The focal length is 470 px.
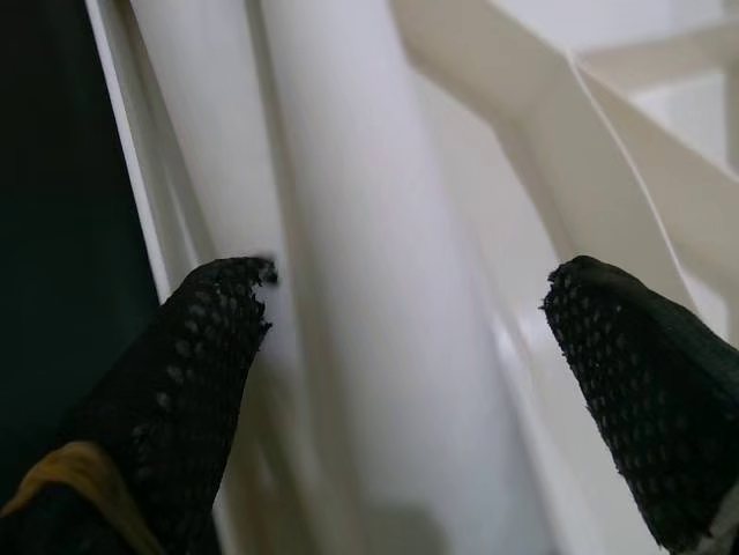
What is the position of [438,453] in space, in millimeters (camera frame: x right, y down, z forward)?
(12, 32, 81)

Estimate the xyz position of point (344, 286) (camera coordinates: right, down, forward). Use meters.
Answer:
(-0.005, 0.003, 0.091)

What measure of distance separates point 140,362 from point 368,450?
43mm

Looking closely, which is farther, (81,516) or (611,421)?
(611,421)

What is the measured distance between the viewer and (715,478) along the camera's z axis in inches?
2.37

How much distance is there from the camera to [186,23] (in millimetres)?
114

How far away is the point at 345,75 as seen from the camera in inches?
3.88

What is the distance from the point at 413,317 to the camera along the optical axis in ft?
0.284

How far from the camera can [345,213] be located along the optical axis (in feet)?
0.306

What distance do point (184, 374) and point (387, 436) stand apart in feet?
0.122

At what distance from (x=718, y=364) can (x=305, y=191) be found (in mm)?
76

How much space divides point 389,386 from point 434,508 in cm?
2.2

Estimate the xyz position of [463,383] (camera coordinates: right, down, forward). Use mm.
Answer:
(17, 21, 85)

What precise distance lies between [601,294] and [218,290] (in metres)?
0.067

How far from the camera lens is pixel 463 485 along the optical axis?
8.0cm

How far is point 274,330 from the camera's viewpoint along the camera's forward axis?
0.099 m

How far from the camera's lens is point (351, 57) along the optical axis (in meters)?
0.100

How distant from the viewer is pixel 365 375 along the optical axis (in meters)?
0.087

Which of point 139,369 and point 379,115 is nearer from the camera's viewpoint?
point 139,369

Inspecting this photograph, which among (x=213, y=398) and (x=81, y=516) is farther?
(x=213, y=398)
